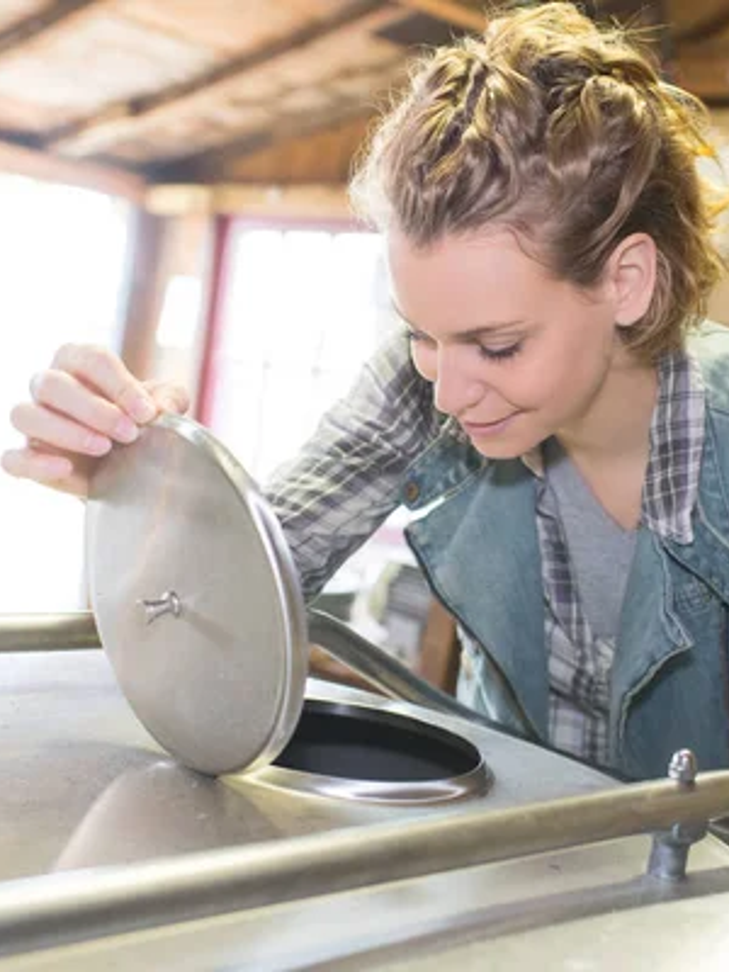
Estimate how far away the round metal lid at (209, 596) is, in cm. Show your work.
Endpoints: (148, 426), (272, 761)
Actual size ≈ 21.4 cm
Size in the image = sqrt((272 - 148)^2 + (761 - 426)^2) = 357 px
Focal length ≈ 1320 px
Depth = focal length * actual size / size in the image = 1320 * 21.4 / 357 = 79.1 cm
